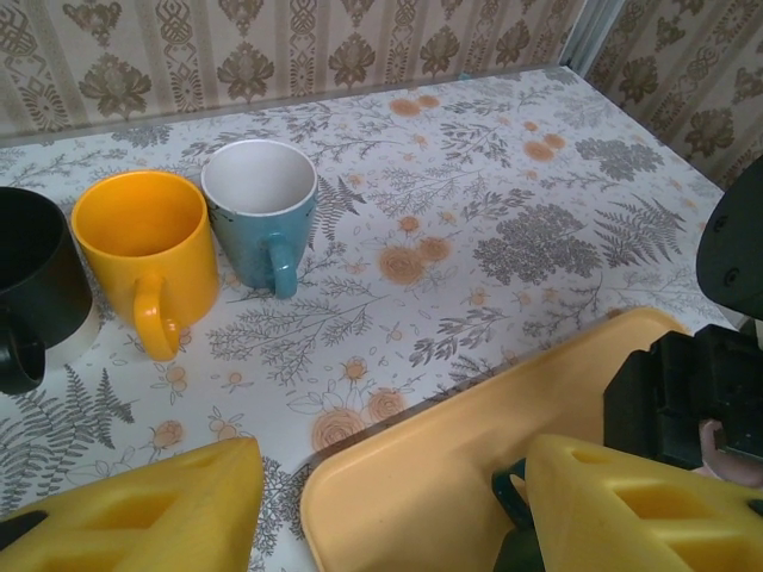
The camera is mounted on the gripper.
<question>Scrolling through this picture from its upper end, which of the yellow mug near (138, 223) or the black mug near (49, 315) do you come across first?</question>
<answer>the yellow mug</answer>
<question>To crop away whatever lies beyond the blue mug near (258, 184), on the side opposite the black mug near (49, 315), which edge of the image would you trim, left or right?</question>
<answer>right</answer>
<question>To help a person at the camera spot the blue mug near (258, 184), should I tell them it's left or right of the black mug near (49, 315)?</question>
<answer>right</answer>
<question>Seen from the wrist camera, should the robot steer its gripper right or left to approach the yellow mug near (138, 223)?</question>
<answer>left</answer>
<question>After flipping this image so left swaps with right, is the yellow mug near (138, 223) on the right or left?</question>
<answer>right</answer>
